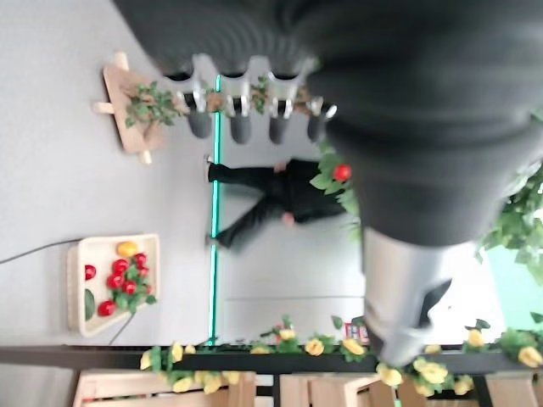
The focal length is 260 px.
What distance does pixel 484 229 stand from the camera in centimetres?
7.3

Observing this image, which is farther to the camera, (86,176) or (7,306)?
(86,176)

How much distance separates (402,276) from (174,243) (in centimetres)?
158.8

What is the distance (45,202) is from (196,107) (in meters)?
0.97

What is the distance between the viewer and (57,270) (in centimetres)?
86.2

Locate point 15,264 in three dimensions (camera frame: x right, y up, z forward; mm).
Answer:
(-738, -130, 741)

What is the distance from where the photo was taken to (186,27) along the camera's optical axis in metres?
0.08

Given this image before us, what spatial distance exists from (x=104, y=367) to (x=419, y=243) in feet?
2.09

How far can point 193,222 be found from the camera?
1743mm

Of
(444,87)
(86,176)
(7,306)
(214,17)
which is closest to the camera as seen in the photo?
(444,87)

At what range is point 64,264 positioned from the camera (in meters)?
0.89

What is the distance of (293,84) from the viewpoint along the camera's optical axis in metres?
0.14

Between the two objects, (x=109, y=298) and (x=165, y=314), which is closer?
(x=109, y=298)

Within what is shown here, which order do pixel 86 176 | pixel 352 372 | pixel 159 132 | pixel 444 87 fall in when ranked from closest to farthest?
pixel 444 87 → pixel 352 372 → pixel 86 176 → pixel 159 132

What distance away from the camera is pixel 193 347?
536mm

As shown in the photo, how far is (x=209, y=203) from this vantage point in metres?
1.98

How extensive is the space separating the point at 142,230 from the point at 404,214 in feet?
4.52

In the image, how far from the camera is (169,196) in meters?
1.49

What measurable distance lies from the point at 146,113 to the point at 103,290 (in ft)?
2.45

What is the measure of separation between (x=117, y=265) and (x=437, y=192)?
1.22 m

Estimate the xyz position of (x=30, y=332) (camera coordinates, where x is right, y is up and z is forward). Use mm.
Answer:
(-727, -335, 773)

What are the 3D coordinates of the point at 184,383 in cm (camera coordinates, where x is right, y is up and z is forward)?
(-17.5, -30.8, 49.7)

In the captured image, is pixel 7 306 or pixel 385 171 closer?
pixel 385 171
